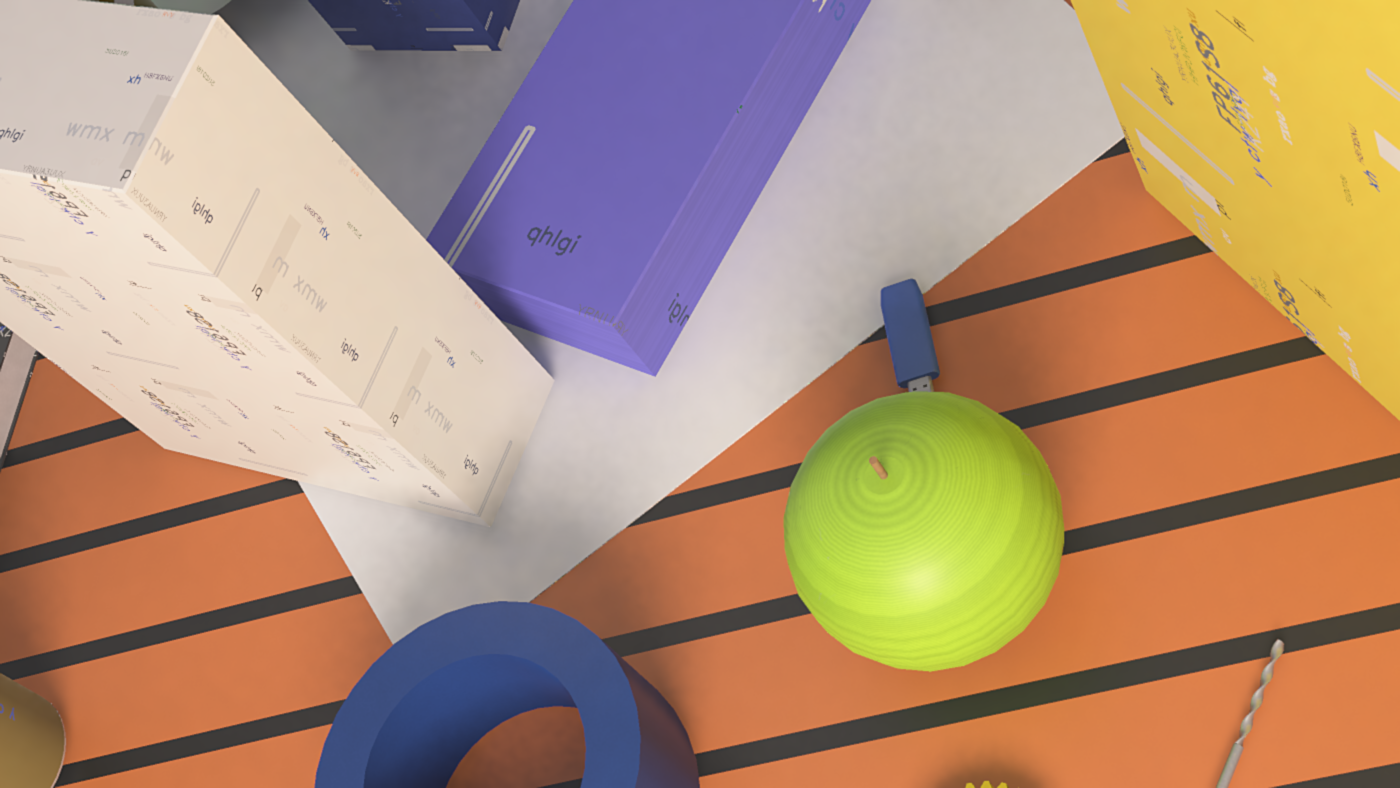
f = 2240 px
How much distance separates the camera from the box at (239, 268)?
About 648mm.
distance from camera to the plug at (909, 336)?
About 748mm.
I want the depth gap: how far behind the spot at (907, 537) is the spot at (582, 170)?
About 157mm.
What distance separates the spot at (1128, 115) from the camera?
About 696mm.
